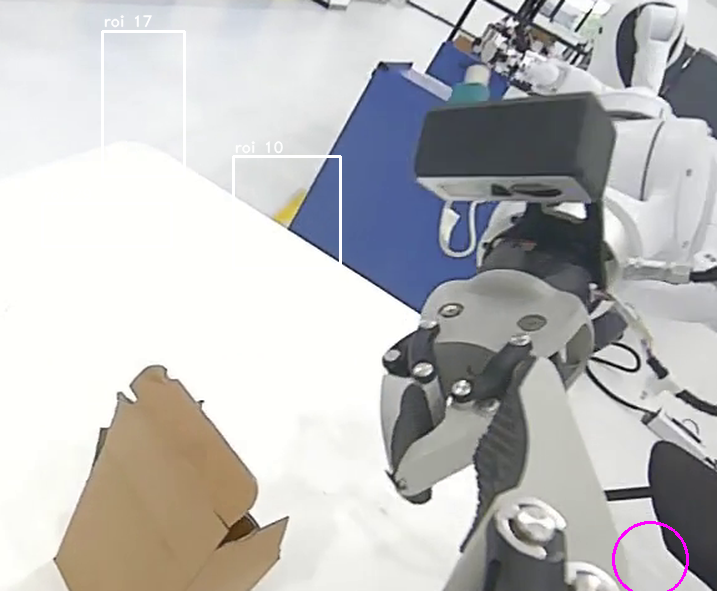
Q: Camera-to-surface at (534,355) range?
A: 274 millimetres
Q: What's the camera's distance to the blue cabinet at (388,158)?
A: 1636 millimetres
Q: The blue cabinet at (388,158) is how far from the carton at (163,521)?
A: 1473 millimetres
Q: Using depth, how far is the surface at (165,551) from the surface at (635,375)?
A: 3261 millimetres
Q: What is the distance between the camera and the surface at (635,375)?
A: 3188 millimetres
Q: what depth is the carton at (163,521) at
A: 242 millimetres
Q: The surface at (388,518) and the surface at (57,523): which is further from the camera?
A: the surface at (388,518)
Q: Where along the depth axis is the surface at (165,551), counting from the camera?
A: 243 millimetres
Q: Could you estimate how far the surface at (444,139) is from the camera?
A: 255 millimetres
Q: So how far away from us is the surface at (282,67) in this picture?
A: 4479 millimetres
